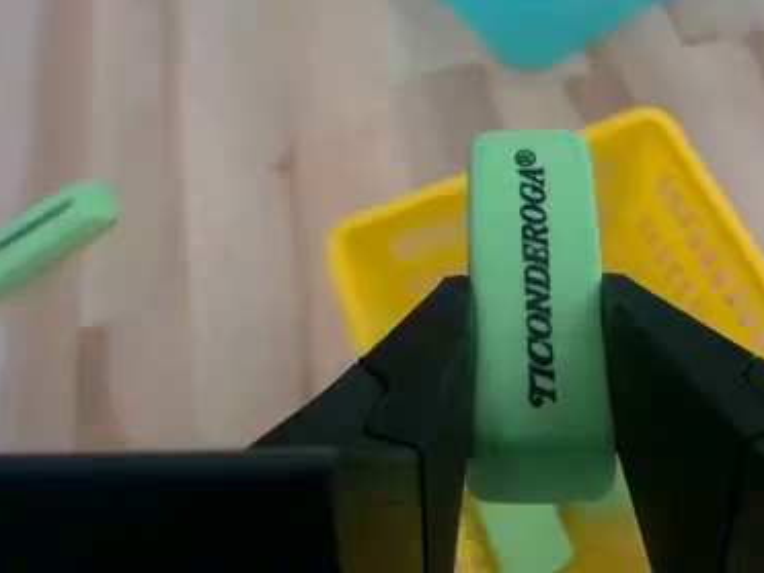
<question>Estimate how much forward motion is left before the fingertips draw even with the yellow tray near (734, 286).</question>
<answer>about 3.0 inches</answer>
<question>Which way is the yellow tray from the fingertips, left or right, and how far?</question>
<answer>right by 2.5 inches</answer>
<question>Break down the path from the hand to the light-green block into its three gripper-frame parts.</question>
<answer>left by 0.1 inches, up by 0.2 inches, back by 0.3 inches</answer>
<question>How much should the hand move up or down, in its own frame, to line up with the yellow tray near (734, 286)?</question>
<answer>down by 1.4 inches</answer>
